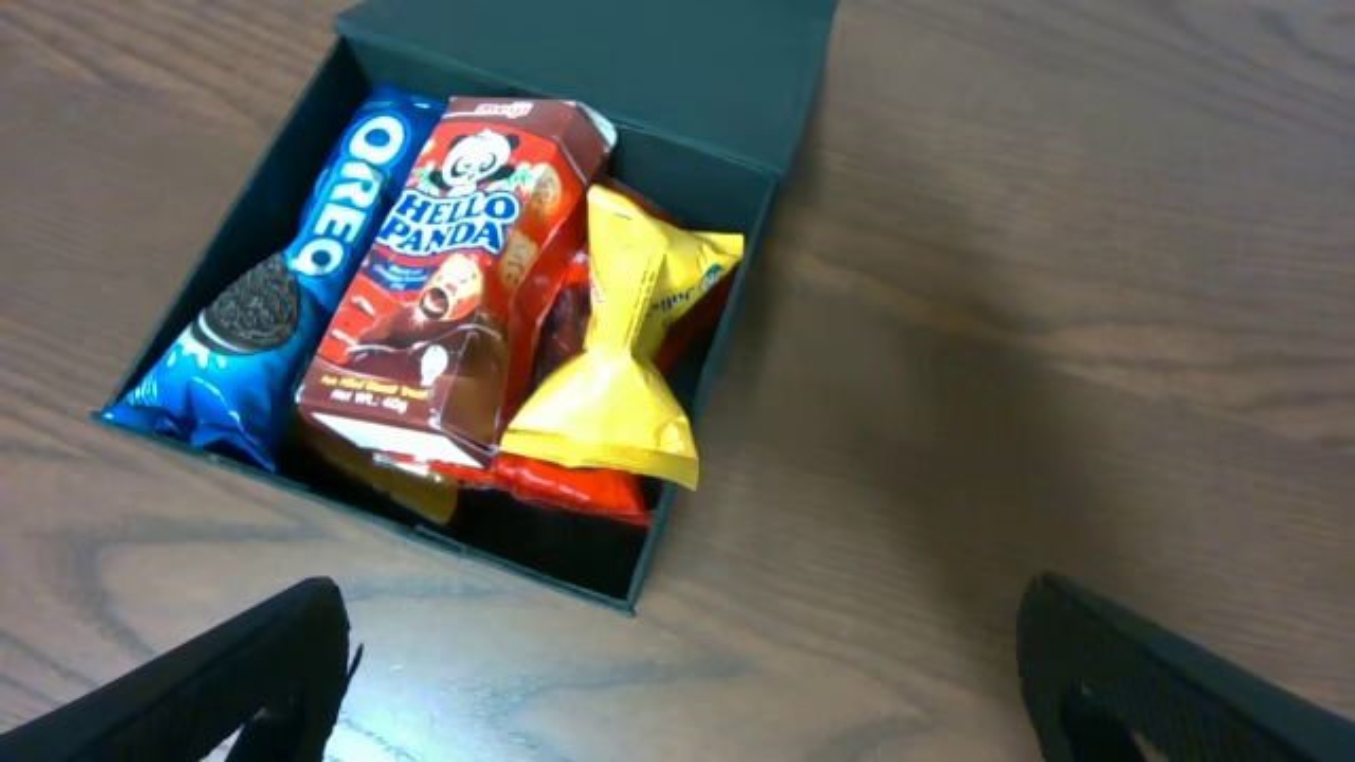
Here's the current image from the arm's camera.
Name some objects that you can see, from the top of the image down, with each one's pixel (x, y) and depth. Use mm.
- dark green box: [710, 102], 298 mm
- red snack packet: [428, 354], 220 mm
- blue Oreo packet: [225, 384], 225 mm
- yellow snack wrapper: [608, 405], 221 mm
- yellow snack wrapper: [428, 496], 280 mm
- red snack packet: [617, 496], 278 mm

